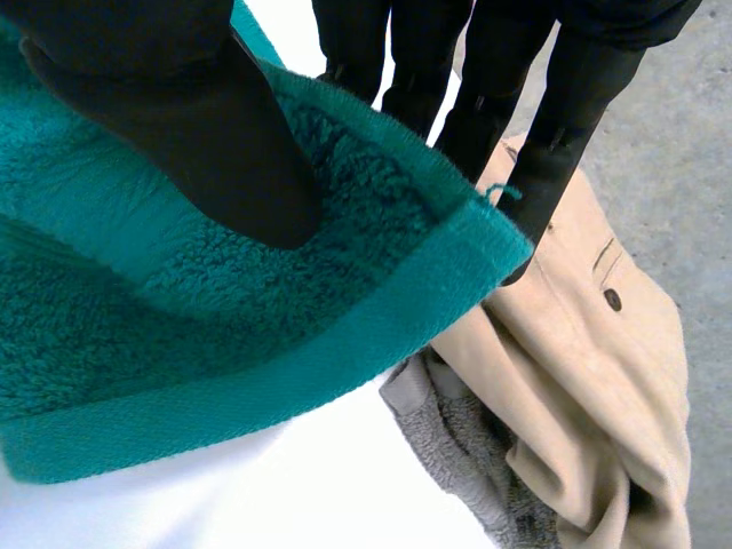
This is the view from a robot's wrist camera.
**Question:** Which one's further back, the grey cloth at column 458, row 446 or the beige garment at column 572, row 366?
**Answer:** the grey cloth

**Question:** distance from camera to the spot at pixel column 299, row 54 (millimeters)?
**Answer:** about 332mm

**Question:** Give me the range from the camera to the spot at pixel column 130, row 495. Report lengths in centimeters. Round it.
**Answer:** about 15cm

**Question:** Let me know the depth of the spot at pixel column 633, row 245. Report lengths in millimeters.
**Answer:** about 588mm

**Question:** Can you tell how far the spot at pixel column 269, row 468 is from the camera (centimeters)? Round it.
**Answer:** about 18cm

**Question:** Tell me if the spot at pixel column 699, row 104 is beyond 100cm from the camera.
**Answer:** no

